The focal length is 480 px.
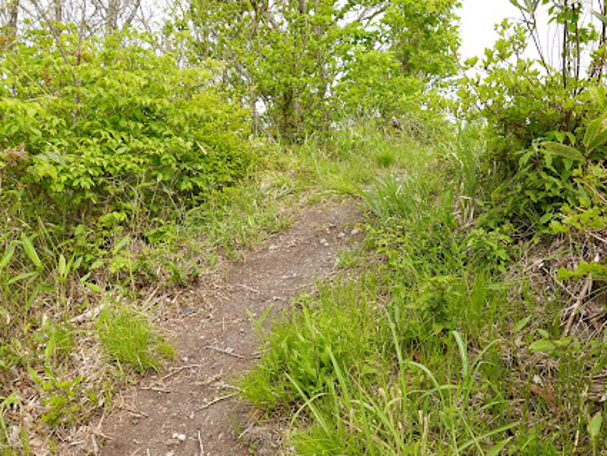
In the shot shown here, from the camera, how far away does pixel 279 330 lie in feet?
8.86

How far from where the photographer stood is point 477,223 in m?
2.98

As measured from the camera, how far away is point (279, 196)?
4869 mm

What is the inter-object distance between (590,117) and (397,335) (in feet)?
5.03

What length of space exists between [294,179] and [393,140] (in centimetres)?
143

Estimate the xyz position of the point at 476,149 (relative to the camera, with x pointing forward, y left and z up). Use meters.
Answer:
(3.53, -1.30, 0.59)

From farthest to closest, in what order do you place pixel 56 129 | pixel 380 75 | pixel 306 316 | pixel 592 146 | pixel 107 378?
pixel 380 75 → pixel 56 129 → pixel 107 378 → pixel 306 316 → pixel 592 146

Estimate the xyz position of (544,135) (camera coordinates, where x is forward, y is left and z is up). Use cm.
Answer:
(276, -143, 55)

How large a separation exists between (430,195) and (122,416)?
8.54 ft

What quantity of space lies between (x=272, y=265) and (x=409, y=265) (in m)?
1.38

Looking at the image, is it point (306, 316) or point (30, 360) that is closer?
point (306, 316)

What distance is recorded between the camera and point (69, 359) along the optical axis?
3119 millimetres

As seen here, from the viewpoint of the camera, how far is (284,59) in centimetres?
673

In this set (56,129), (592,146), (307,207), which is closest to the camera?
(592,146)

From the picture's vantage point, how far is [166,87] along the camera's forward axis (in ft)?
13.4

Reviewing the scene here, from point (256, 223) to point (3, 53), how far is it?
2.31 m

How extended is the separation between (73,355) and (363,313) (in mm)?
1863

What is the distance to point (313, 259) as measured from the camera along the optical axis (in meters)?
3.87

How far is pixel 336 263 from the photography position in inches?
143

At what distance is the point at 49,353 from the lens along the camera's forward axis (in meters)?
2.99

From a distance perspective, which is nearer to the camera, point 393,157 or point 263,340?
point 263,340

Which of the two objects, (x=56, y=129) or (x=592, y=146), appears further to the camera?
(x=56, y=129)

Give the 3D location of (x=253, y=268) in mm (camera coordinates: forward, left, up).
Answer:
(4012, 404, -334)
